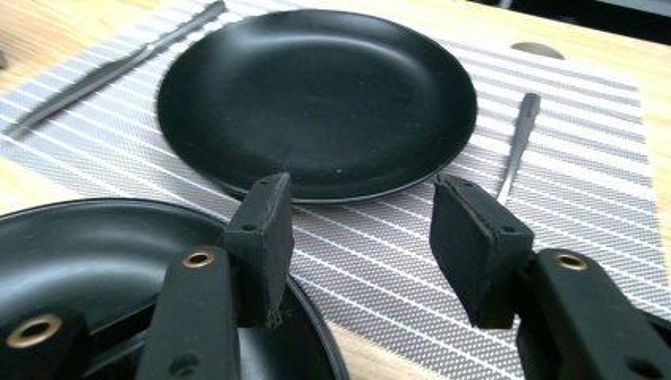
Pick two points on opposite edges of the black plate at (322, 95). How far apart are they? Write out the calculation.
Physical size ≈ 20.2 cm
Opposite edges: (157, 106), (475, 106)
Apparent size = 475 − 157 = 318 px
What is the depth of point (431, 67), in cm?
26.3
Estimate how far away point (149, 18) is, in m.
0.339
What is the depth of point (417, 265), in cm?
18.0
